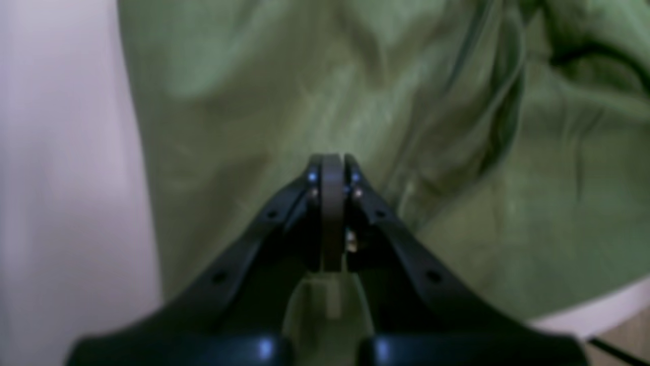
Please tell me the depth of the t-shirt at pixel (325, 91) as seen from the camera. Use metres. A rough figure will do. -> 0.15 m.
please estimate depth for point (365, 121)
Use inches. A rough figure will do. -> 6 in.
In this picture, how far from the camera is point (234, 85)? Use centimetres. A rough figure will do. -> 14 cm.
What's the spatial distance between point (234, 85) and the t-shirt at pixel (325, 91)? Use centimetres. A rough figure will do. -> 5 cm.
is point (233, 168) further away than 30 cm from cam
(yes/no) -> No.
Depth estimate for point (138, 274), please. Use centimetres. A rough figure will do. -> 14 cm.
